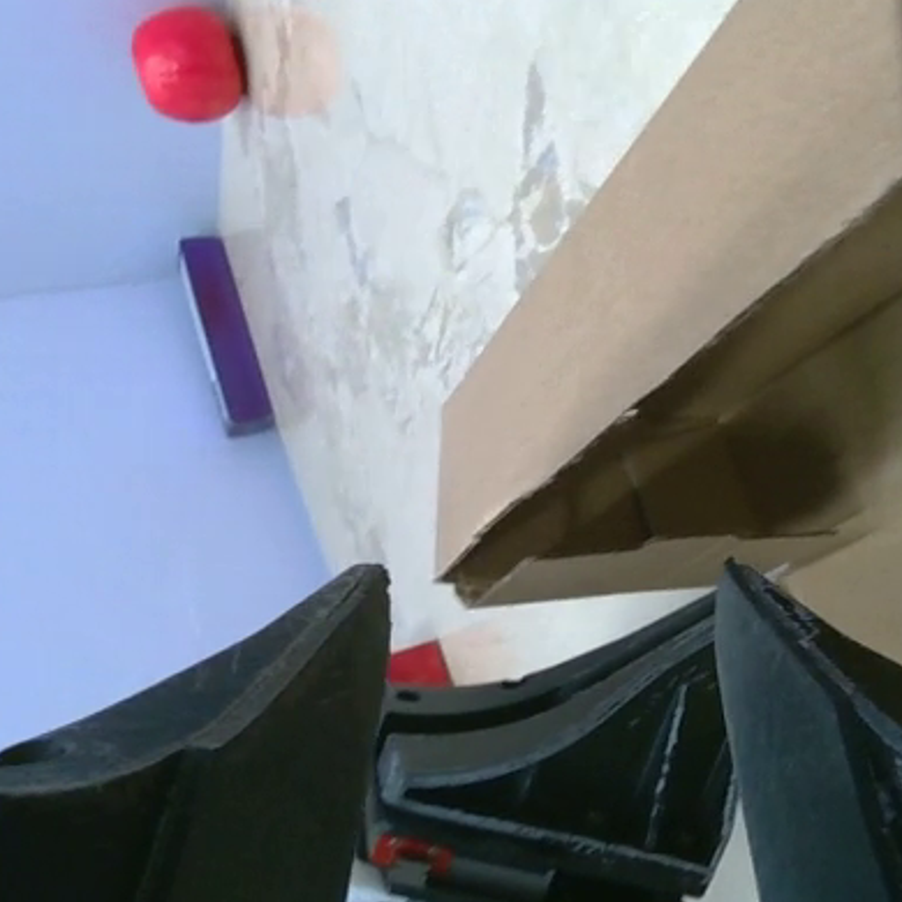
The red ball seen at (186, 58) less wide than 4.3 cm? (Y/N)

N

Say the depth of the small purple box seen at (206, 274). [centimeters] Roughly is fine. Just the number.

86

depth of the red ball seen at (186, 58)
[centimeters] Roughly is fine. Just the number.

62

